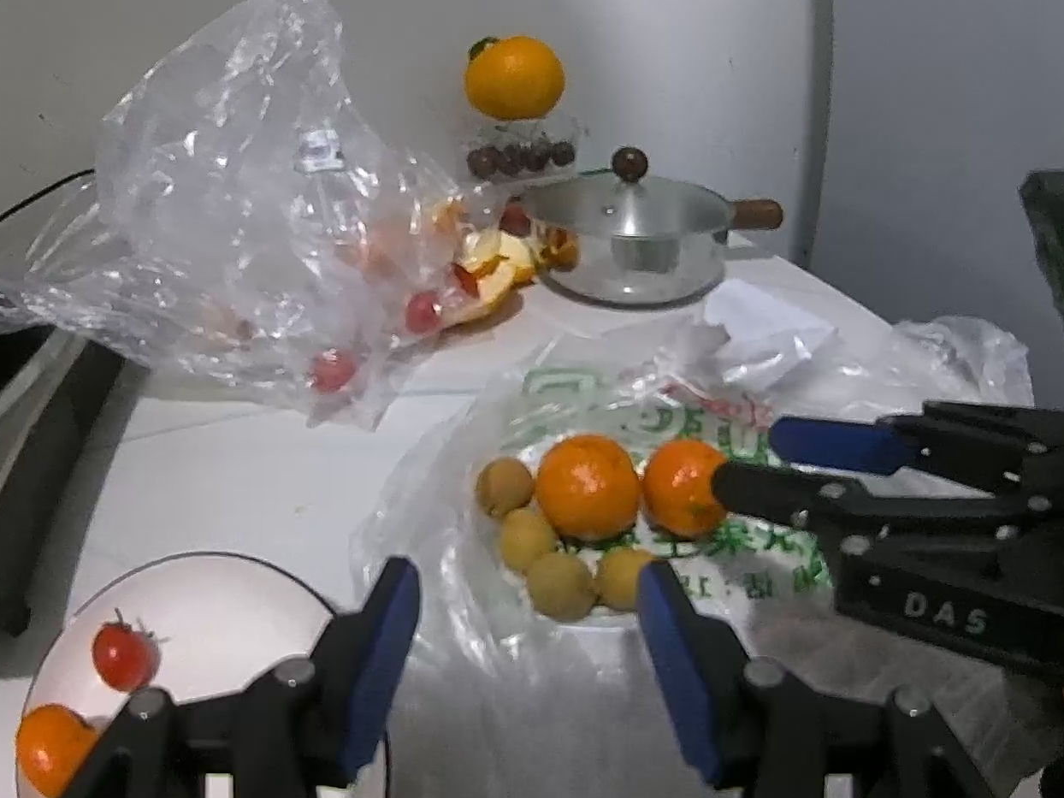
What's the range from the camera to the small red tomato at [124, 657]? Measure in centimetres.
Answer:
15.5 cm
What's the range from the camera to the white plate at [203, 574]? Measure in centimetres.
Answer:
18.6 cm
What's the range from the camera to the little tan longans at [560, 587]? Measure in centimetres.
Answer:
18.6 cm
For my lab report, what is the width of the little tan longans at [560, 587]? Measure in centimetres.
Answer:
2.5 cm
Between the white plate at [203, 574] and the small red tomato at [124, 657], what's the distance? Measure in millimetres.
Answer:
54 mm
